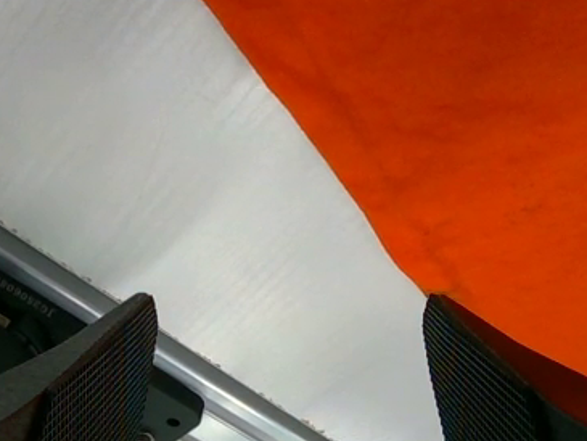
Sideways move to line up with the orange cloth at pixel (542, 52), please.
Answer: 7.4 cm to the right
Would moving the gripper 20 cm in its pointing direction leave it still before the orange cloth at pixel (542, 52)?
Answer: no
